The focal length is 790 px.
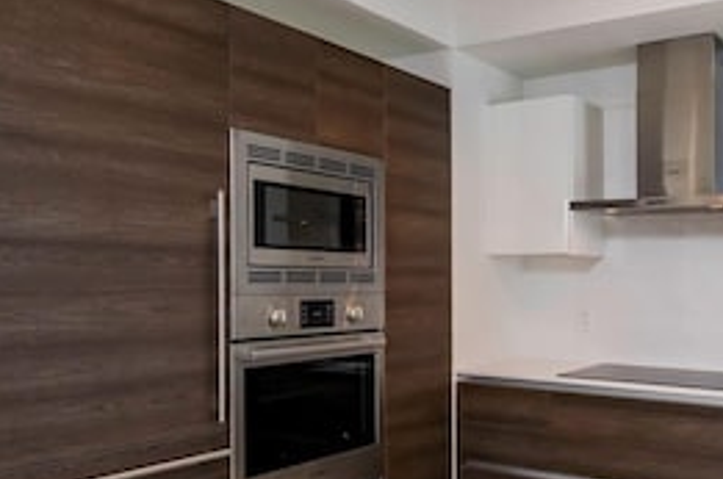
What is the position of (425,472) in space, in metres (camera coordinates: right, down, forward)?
(0.28, 0.96, 3.22)

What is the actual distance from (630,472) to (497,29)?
1877mm

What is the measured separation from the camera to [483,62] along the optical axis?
370cm

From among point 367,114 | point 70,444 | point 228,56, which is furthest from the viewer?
point 367,114

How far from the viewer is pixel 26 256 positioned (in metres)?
2.05

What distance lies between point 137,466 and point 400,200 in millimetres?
1438

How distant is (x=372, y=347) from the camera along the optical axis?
2988 mm

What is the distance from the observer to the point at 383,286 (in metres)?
3.06

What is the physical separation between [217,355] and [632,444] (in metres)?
1.54

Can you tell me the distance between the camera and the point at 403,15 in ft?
10.5

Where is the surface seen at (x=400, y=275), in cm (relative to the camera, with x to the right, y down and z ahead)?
(17, 15, 315)

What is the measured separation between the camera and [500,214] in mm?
3607

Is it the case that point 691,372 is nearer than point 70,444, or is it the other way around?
point 70,444

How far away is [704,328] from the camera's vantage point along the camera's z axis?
3.26 m

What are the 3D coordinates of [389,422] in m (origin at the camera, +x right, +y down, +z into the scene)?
(0.12, 0.71, 3.06)

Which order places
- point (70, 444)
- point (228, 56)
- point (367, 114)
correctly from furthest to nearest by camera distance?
point (367, 114) → point (228, 56) → point (70, 444)

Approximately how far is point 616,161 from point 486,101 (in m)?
0.68

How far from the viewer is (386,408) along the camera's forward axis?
10.0ft

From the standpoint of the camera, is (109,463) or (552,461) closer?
(109,463)

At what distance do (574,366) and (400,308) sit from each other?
896 mm

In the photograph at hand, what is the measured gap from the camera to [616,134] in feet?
11.8

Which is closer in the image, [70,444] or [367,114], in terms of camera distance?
[70,444]

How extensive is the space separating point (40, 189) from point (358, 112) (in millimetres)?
1242
